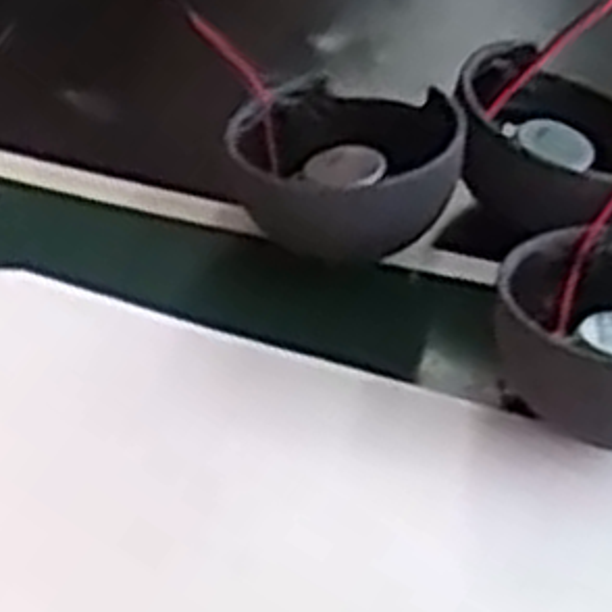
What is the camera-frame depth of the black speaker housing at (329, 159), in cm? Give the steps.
Opposite edges: (224, 144), (465, 144)
Actual size across the view: about 6.4 cm
Size in the image = 465 - 224 = 241 px
Focal length: about 1580 px
Distance = focal length * actual size / size in the image = 1580 * 6.4 / 241 = 42.0 cm
